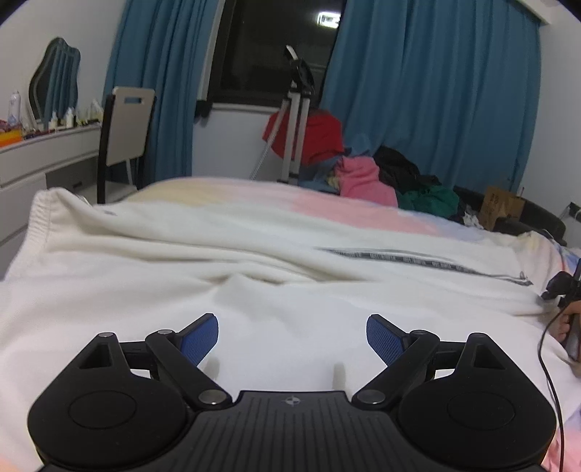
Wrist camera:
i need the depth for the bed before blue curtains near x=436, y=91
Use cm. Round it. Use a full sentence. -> The bed before blue curtains near x=436, y=91 lie at roughly 132 centimetres from the camera.
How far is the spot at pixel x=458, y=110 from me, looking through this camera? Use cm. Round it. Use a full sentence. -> Looking through the camera, the spot at pixel x=458, y=110 is about 134 centimetres away.
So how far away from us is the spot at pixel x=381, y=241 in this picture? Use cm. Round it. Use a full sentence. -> The camera is separated from the spot at pixel x=381, y=241 by 50 centimetres.
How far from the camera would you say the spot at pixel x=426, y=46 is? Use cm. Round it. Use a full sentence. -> The distance between the lens and the spot at pixel x=426, y=46 is 119 centimetres.
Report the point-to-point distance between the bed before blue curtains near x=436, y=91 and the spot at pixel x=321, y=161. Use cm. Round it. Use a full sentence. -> The vector from the bed before blue curtains near x=436, y=91 to the spot at pixel x=321, y=161 has a length of 92 centimetres.
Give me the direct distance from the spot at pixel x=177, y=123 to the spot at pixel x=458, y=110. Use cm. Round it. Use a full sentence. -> The 3D distance between the spot at pixel x=177, y=123 and the spot at pixel x=458, y=110 comes to 189 centimetres.
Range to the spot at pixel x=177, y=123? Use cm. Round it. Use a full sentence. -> The photo places the spot at pixel x=177, y=123 at a depth of 158 centimetres.
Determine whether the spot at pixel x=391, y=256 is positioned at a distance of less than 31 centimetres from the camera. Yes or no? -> no
